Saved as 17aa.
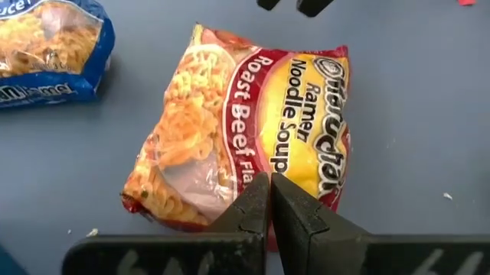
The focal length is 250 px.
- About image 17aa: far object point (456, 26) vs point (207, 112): point (456, 26)
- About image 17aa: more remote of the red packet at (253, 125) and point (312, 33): point (312, 33)
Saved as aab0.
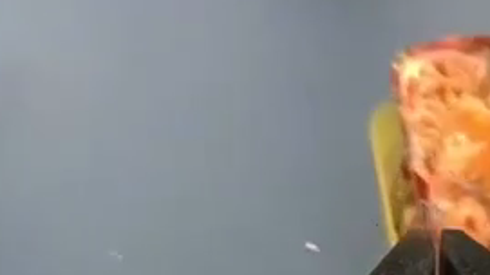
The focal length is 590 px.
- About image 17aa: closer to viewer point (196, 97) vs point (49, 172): point (196, 97)
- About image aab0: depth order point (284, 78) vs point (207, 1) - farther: point (207, 1)
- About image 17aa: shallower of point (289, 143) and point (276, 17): point (289, 143)
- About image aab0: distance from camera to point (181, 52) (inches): 15
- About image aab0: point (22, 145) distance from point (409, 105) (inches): 9
